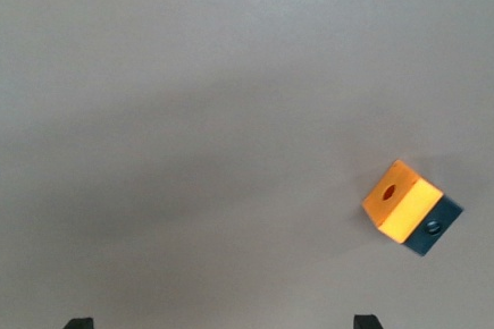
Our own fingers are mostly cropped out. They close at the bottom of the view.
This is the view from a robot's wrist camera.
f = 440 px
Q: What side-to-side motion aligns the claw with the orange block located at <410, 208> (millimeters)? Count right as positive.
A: +183
